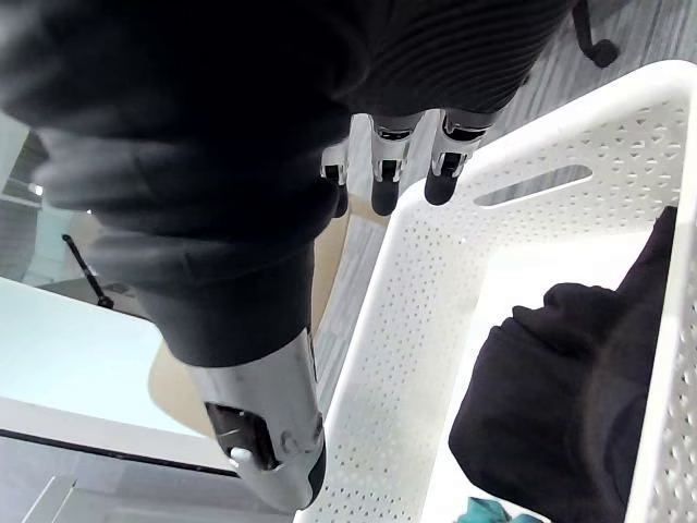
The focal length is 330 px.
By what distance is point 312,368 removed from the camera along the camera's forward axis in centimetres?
8.3

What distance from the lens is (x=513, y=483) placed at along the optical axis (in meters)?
0.23

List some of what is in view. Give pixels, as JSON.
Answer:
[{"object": "slot handle", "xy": [534, 184]}]

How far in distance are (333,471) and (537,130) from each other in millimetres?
334

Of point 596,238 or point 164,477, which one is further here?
point 164,477

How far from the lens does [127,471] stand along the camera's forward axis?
1.743 ft

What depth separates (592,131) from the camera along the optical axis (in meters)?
0.20

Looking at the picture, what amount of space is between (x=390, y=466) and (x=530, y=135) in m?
0.32

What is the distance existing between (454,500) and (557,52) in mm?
1257

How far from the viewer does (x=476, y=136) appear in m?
0.13

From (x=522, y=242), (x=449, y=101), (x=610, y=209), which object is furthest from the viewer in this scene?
(x=522, y=242)

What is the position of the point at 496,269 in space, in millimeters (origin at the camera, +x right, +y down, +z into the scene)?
(176, -4, 370)

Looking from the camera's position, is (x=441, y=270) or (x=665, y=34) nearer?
(x=441, y=270)

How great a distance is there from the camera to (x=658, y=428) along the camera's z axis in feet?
0.44

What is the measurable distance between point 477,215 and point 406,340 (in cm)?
14.8

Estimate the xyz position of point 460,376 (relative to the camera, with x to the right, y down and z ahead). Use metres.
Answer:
(0.134, 0.114, 0.366)

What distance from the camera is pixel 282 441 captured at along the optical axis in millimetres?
76

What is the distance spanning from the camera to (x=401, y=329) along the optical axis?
35.2cm
